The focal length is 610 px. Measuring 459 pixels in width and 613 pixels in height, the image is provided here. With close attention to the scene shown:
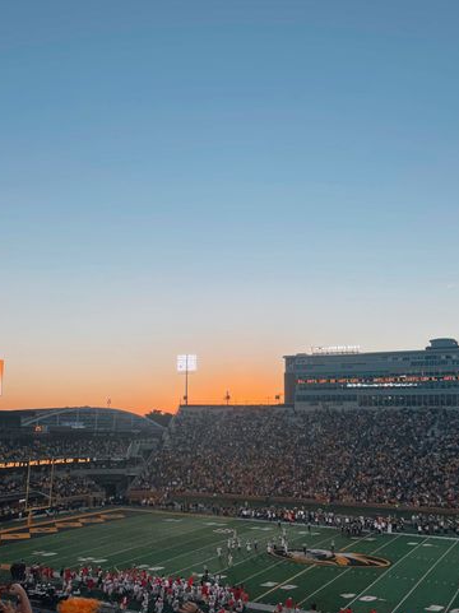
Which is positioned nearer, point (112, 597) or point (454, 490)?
point (112, 597)

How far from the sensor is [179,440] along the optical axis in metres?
67.5

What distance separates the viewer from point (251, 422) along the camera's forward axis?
69873mm

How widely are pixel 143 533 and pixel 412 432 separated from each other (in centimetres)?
3144

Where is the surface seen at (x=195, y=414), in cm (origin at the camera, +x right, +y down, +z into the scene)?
(-416, 1348, 7519)

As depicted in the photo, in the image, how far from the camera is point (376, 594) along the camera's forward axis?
24.9 m

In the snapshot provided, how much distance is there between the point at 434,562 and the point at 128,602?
1572 cm

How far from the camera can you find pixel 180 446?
6552 cm

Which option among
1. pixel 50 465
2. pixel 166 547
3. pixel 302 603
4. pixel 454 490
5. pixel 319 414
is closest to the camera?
pixel 302 603

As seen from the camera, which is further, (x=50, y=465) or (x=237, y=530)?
(x=50, y=465)

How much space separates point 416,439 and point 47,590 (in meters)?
43.0

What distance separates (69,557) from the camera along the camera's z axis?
1253 inches

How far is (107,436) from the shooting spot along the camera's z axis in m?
70.7

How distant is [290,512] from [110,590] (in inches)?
829

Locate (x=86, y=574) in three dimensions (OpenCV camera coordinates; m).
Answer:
(-6.29, 11.77, 26.34)

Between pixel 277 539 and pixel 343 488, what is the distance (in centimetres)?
1428

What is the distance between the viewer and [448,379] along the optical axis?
68.6 meters

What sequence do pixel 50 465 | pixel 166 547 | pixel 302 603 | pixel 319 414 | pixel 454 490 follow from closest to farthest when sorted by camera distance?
pixel 302 603 → pixel 166 547 → pixel 454 490 → pixel 50 465 → pixel 319 414

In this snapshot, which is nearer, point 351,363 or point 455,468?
point 455,468

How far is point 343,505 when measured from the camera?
1845 inches

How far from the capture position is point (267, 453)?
60.3 m

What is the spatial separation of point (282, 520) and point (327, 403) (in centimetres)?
3084

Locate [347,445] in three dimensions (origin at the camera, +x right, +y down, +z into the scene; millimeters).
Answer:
(11400, 13502, 58694)
